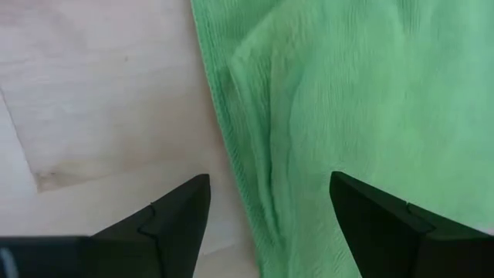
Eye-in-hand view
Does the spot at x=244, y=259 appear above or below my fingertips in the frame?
In the frame, the spot at x=244, y=259 is below the fingertips.
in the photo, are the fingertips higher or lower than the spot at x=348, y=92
The fingertips are lower in the photo.
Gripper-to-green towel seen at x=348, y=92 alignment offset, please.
0.034 m right and 0.038 m up in the gripper's frame.
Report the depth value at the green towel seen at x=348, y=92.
0.112 m, roughly.
